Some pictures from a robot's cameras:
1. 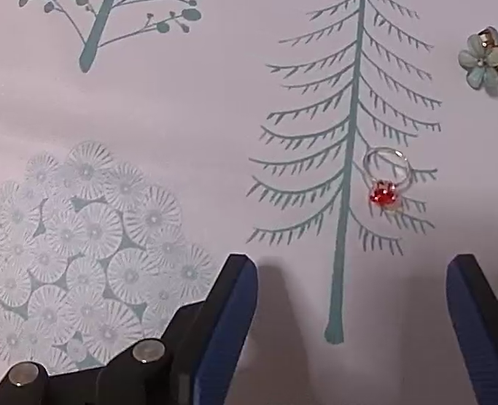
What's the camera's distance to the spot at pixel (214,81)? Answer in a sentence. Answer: Measured from the camera, the spot at pixel (214,81) is 0.152 m away.
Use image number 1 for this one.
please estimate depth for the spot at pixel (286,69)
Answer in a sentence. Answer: Measured from the camera, the spot at pixel (286,69) is 0.152 m away.
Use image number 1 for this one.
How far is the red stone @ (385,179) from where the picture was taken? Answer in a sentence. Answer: The estimated depth of the red stone @ (385,179) from the camera is 0.144 m.
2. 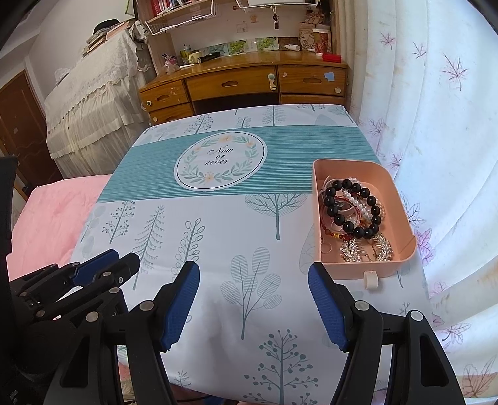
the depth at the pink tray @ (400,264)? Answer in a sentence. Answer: The scene depth at the pink tray @ (400,264) is 0.174 m.
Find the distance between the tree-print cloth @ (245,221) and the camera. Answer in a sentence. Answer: The scene depth at the tree-print cloth @ (245,221) is 0.301 m.
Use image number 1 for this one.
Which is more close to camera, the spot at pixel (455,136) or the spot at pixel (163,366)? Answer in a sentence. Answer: Weighing the spot at pixel (455,136) against the spot at pixel (163,366) for camera distance, the nearer is the spot at pixel (163,366).
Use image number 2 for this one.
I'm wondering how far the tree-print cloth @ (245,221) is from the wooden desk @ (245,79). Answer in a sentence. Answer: The segment joining the wooden desk @ (245,79) and the tree-print cloth @ (245,221) has a length of 0.887 m.
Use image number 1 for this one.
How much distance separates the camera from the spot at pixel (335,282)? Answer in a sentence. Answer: The spot at pixel (335,282) appears at a camera distance of 0.139 m.
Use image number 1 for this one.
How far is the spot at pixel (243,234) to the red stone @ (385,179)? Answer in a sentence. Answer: Measured point to point, the spot at pixel (243,234) and the red stone @ (385,179) are 0.050 m apart.
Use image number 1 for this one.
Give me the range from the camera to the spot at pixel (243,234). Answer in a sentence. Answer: The camera is separated from the spot at pixel (243,234) by 0.142 m.
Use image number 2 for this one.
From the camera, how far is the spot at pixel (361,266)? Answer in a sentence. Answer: The range from the camera to the spot at pixel (361,266) is 0.185 m.
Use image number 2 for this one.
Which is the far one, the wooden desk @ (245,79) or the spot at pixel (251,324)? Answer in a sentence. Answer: Of the wooden desk @ (245,79) and the spot at pixel (251,324), the more distant from the viewpoint is the wooden desk @ (245,79).
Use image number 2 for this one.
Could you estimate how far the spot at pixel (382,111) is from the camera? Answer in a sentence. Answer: The distance between the lens and the spot at pixel (382,111) is 0.546 m.
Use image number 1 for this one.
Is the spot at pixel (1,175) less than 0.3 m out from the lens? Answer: yes
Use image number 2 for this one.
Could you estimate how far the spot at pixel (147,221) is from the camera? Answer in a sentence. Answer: The distance from the camera to the spot at pixel (147,221) comes out to 0.336 m.
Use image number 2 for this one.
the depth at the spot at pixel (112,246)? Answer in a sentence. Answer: The spot at pixel (112,246) is at a depth of 0.313 m.
